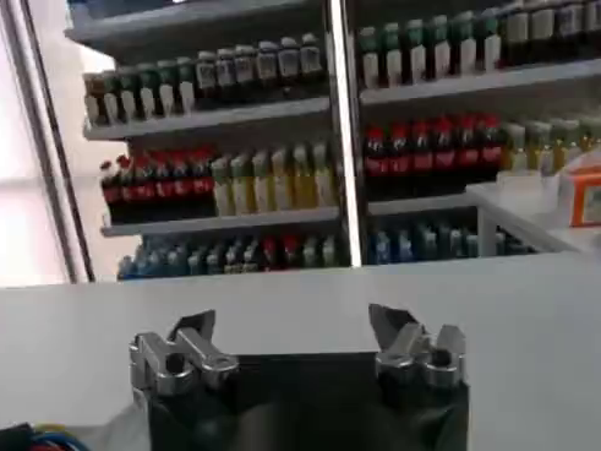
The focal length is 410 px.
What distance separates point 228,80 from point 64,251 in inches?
58.59

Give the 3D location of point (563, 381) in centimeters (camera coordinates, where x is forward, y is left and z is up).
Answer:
(34.7, -22.3, -13.2)

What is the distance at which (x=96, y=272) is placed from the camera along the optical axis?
7.299 ft

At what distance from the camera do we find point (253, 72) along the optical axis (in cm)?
135.8

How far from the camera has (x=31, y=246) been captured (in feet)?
7.40

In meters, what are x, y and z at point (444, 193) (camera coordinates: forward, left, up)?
(1.319, -0.461, 0.103)

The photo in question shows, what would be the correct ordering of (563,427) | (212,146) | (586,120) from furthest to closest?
(212,146), (586,120), (563,427)

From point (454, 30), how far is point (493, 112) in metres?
0.41

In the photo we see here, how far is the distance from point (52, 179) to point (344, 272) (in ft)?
6.77

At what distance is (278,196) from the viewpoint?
139.4 cm

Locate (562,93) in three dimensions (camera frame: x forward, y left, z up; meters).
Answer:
(1.521, -0.959, 0.481)

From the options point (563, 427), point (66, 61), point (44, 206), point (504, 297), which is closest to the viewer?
point (563, 427)

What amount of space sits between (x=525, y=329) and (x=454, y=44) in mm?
1102

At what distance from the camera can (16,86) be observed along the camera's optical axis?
2.01m

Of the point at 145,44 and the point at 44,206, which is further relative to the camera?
the point at 44,206

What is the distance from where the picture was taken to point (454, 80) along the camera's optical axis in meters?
1.25

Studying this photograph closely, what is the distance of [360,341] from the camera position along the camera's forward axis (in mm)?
437

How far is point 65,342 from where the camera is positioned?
1.650 ft

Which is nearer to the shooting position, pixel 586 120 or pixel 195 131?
pixel 586 120

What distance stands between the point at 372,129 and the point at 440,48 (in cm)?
30.8

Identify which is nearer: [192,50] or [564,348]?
[564,348]

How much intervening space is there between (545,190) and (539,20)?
1.888 feet

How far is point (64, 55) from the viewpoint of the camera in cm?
192.9
